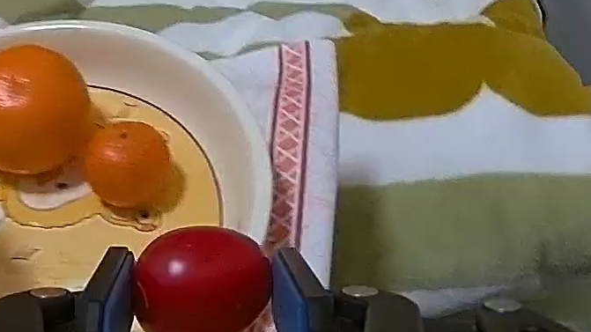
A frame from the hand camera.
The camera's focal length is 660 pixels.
**Question:** Assuming the large orange located at [28, 109] and the small glossy red fruit located at [202, 290] were identical in real size, which would cover fewer pixels, the small glossy red fruit located at [202, 290] or the large orange located at [28, 109]?
**Answer:** the large orange

**Question:** In the camera image, which way does the gripper travel when it goes straight from the small glossy red fruit located at [202, 290] over to the large orange located at [28, 109]: left or right?
**Answer:** left

**Question:** Is the small orange located at [129, 163] closer to the image's right edge than to its left edge?
**Answer:** no

**Question:** If this photo were rotated 180 degrees, which would then sit nearer the bottom edge, the small orange located at [129, 163] or the large orange located at [28, 109]?
**Answer:** the large orange

